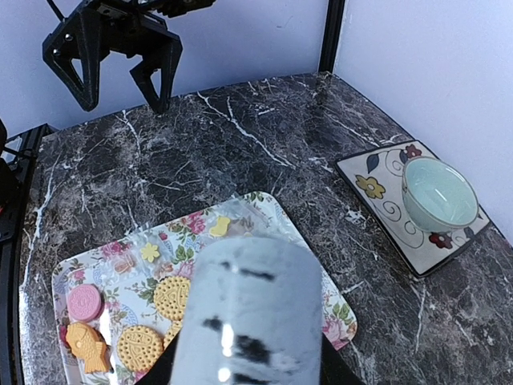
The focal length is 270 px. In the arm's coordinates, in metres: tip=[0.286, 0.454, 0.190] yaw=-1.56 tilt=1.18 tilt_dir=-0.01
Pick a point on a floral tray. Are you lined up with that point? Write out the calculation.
Floral tray: at (127, 285)
Where the gripper would land, going straight down: (250, 332)
Gap right in the image: about -0.129 m
Gap up in the image: about 0.084 m
Image right, in the arm's axes = (cos(yaw), sin(yaw)) = (cos(-1.56), sin(-1.56)) = (0.011, -1.000)
Image up, in the arm's axes = (-sin(yaw), cos(yaw)) = (1.000, 0.011)
Move = gap right * image right + gap up * image up = -0.129 * (0.011, -1.000) + 0.084 * (1.000, 0.011) = (0.083, 0.130) m
Target = tip + move = (0.286, 0.454) + (0.083, 0.130) = (0.369, 0.584) m
Length of the move = sqrt(0.083^2 + 0.130^2) = 0.154 m
Lined up (within 0.02 m)? 0.154 >= 0.02, so no
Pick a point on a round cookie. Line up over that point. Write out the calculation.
Round cookie: at (139, 344)
Where the gripper would land, going straight down: (250, 332)
Gap right in the image: about -0.099 m
Gap up in the image: about 0.017 m, after correcting for the viewing angle (in raw pixels, the point is below the landing spot)
Image right, in the arm's axes = (cos(yaw), sin(yaw)) = (cos(-1.56), sin(-1.56)) = (0.011, -1.000)
Image up, in the arm's axes = (-sin(yaw), cos(yaw)) = (1.000, 0.011)
Move = gap right * image right + gap up * image up = -0.099 * (0.011, -1.000) + 0.017 * (1.000, 0.011) = (0.016, 0.099) m
Target = tip + move = (0.286, 0.454) + (0.016, 0.099) = (0.302, 0.553) m
Length of the move = sqrt(0.016^2 + 0.099^2) = 0.100 m
Lined up already (within 0.02 m)? 0.100 >= 0.02, so no
